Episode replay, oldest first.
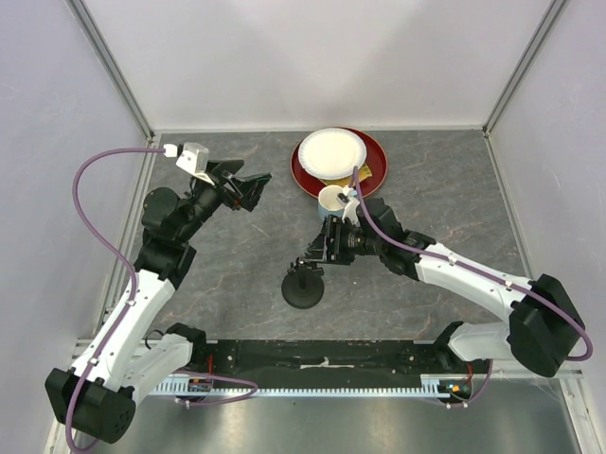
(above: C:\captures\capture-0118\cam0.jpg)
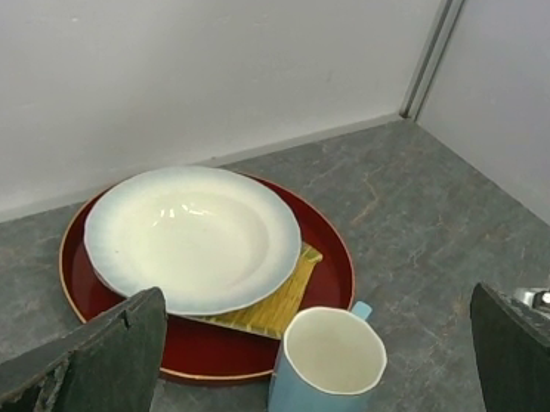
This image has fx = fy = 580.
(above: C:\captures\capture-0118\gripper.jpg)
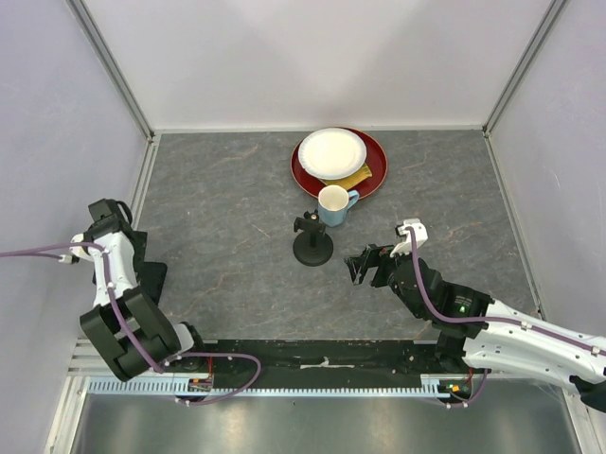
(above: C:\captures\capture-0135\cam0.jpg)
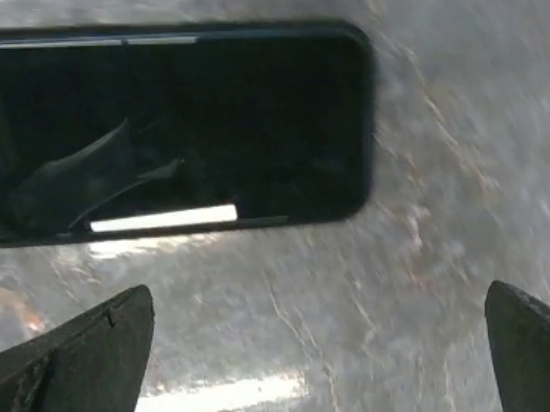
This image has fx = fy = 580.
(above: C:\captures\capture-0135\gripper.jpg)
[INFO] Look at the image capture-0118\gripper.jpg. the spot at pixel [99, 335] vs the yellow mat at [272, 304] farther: The yellow mat at [272, 304]
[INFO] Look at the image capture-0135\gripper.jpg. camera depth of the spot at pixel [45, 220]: 9in
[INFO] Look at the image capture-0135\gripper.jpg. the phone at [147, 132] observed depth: 8in
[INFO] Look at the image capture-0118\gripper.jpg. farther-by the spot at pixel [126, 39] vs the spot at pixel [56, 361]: 21in
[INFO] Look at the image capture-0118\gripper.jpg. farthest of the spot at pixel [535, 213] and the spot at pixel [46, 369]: The spot at pixel [535, 213]
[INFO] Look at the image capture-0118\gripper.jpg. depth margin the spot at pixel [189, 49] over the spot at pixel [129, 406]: 22in
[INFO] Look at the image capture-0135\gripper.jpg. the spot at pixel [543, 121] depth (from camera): 9in
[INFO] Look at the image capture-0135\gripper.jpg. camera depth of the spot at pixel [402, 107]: 9in
